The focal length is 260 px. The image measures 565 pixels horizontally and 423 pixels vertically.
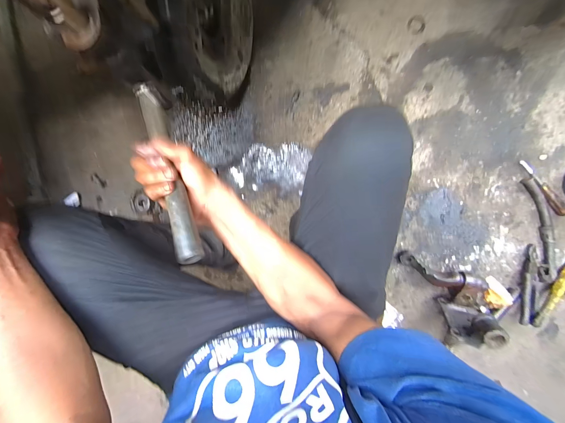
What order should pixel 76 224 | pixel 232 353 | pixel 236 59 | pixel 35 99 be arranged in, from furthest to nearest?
pixel 35 99 → pixel 236 59 → pixel 76 224 → pixel 232 353

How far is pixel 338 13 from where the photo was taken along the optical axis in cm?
73.2

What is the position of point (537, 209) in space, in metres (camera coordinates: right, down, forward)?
(0.707, -0.004, 0.721)

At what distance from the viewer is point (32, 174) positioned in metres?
0.779

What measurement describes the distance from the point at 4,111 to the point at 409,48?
1.300 m

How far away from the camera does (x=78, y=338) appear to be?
0.330 m

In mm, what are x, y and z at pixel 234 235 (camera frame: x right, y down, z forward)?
(-69, 35, 371)

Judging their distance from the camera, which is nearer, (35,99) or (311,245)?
(311,245)

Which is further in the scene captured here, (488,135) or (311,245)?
(488,135)

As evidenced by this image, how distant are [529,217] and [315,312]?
749mm

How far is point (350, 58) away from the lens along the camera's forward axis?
2.418 ft

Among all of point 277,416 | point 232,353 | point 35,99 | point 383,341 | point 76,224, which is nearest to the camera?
point 277,416

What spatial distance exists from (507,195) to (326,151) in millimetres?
681

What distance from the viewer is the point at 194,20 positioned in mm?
517

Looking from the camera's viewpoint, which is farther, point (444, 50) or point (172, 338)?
point (444, 50)

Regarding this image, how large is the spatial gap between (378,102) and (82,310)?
80.8cm

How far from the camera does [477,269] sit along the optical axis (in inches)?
29.54

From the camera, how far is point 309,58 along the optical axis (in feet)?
2.438

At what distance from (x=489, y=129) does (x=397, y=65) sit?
0.309 m

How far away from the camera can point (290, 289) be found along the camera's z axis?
0.366 meters

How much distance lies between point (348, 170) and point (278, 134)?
0.461 meters

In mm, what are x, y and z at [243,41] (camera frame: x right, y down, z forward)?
(-105, -455, 696)

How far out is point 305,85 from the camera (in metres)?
0.750
